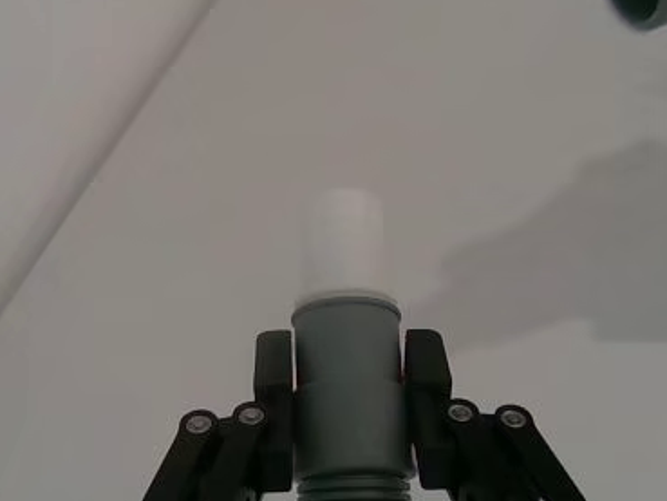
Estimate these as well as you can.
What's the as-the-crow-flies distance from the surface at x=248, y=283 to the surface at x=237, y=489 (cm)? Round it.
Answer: 24
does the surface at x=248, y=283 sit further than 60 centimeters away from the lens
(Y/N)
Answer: N.
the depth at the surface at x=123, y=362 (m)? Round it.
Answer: 0.35
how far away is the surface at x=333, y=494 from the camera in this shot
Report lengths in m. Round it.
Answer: 0.15
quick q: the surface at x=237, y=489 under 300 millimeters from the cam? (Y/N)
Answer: Y.
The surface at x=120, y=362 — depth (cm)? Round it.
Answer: 35
